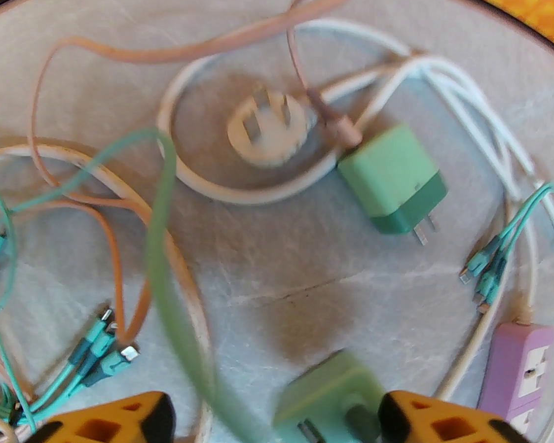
Let me know whether the purple strip at [504, 366] is farther from the camera than 300 millimetres. no
The surface at [458, 146] — depth? (in millimeters) 190 millimetres
At what distance from the camera does the green plug at [326, 406] appear? (in millimeters) 104 millimetres
Could you estimate how far the surface at [523, 234] is from the camera? (in millimeters) 194 millimetres
Any idea how far the purple strip at [504, 366] is from the green plug at [326, 406]? (in millimeters) 151 millimetres
